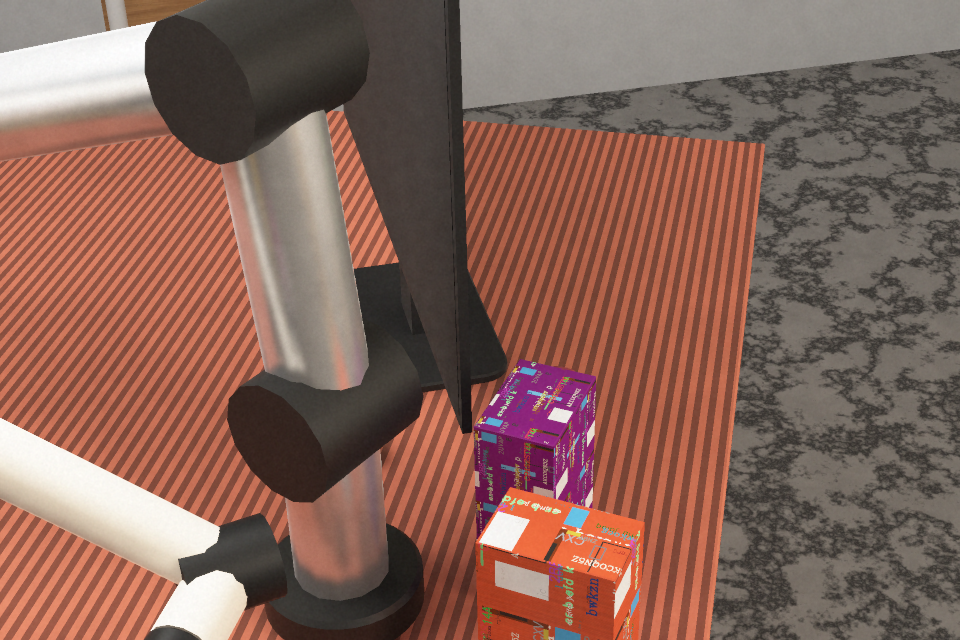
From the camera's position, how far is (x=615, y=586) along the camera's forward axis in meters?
0.930

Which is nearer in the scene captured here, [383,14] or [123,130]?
[123,130]

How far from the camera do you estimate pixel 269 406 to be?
0.991 meters

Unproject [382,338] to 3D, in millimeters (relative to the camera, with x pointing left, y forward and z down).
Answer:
(69, 1037, 13)

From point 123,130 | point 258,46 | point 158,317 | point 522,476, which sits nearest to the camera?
point 258,46

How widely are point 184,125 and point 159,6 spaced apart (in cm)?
141.2

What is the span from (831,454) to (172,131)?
72.65 inches

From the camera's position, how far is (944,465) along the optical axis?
2510 mm

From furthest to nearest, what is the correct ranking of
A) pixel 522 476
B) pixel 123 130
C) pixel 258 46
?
pixel 522 476, pixel 123 130, pixel 258 46

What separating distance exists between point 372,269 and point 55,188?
43.3cm

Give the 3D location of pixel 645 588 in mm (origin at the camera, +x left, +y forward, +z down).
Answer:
(-129, 1149, 210)

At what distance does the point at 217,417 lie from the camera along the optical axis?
1.342 meters

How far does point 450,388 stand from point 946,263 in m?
2.117

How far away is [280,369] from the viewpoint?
0.990 metres

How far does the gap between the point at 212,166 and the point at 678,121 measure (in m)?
2.054

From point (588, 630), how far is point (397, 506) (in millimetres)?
311

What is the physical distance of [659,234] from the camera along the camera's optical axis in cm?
159.5

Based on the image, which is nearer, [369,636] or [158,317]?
[369,636]

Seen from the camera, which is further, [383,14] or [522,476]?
[383,14]

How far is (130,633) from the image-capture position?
44.12 inches

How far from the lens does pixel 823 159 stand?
3.433 meters

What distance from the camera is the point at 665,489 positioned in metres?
1.246

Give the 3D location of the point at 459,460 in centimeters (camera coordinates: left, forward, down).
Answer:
(1.8, 128.4, 12.2)
